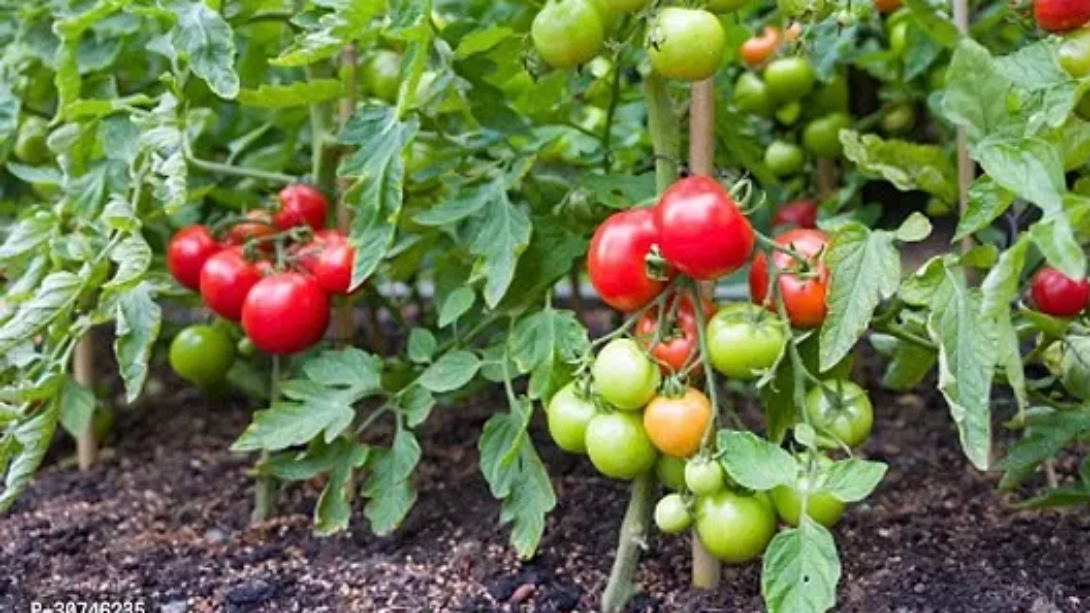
| the unripe green tomato @ column 814, row 504 depth value (feet) | 4.2 |
| Euclidean the cluster of tomato @ column 676, row 358–the unripe green tomato @ column 814, row 504 (feet) | 0.4 |
| distance from camera to the green leaf @ column 855, row 287 (feet) | 4.0 |
| the cluster of tomato @ column 676, row 358 measured width (feet) | 0.7 |
| the ripening tomato @ column 702, row 230 measured width (feet) | 0.2 |
| real distance the ripening tomato @ column 702, row 230 to the green leaf @ column 855, row 287 (feet) | 0.3 |
